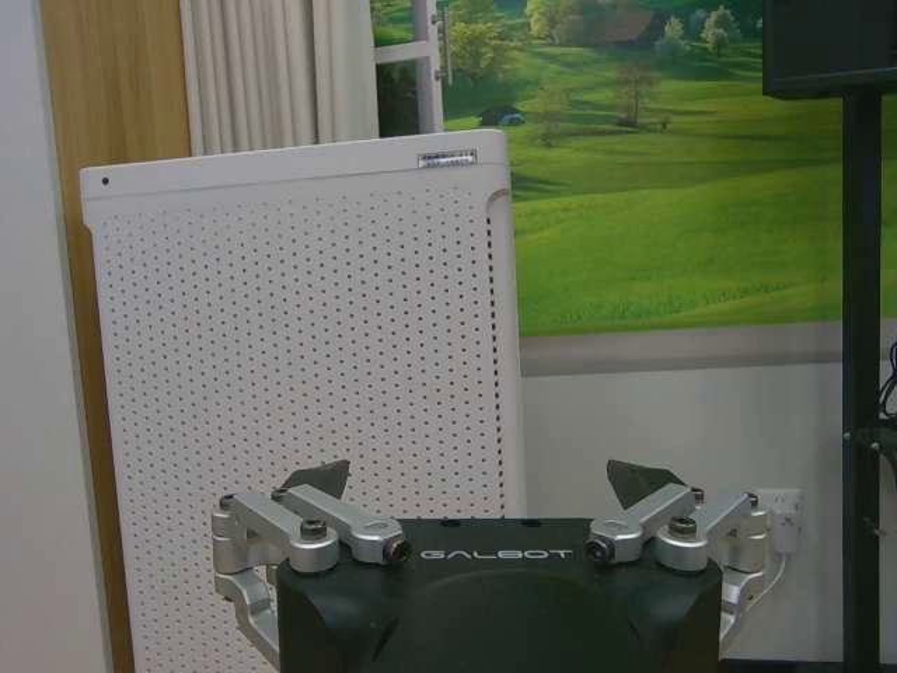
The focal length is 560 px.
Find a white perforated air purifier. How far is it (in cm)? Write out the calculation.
Position in the image: (310, 304)
Endpoints: (112, 426), (517, 385)
Apparent size = sqrt((517 - 112)**2 + (426 - 385)**2) = 407 px
Physical size ~ 54.2 cm
Distance = focal length * physical size / apparent size = 560 * 54.2 / 407 = 74.6 cm
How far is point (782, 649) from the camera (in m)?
1.157
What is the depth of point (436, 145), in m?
0.645
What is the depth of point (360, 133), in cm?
104.9
